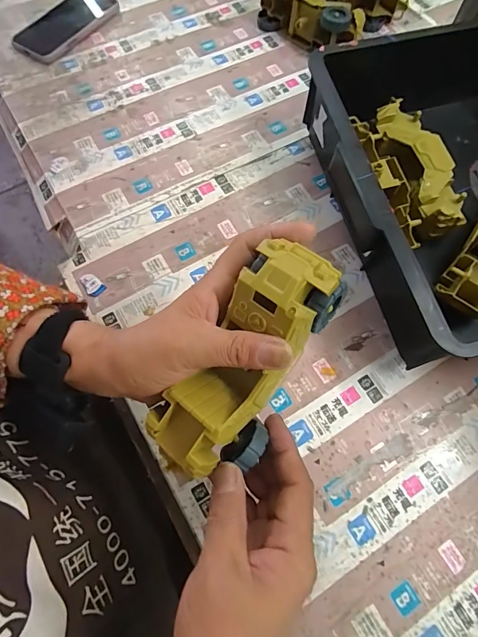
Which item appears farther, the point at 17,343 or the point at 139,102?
the point at 139,102

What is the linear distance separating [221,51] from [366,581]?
66.4 centimetres

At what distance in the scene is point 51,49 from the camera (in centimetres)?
54.7

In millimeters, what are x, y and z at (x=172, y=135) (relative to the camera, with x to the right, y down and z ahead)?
(-86, -236, 489)

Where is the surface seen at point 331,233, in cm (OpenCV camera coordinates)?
(10.8, -10.0, 44.4)

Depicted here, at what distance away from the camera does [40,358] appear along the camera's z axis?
0.26 m

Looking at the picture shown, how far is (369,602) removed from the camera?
0.32 m

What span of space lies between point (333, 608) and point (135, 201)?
1.470 ft

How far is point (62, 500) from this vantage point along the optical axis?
292mm

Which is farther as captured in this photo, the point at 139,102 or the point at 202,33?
the point at 202,33

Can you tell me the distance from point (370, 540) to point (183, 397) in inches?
9.03

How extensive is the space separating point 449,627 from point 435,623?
12mm

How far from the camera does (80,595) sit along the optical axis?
279mm

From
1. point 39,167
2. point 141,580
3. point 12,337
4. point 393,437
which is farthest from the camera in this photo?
point 39,167

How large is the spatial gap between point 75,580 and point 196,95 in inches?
21.57

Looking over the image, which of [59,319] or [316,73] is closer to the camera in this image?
[59,319]

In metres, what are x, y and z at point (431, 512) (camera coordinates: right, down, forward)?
(0.173, 0.175, 0.349)

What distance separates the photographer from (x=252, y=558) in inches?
8.80

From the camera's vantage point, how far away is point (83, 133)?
490 millimetres

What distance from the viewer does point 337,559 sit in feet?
1.10

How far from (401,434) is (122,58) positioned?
2.000ft

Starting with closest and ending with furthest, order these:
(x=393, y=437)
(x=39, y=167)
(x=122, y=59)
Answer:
(x=393, y=437), (x=39, y=167), (x=122, y=59)

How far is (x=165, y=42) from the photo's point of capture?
1.848 feet
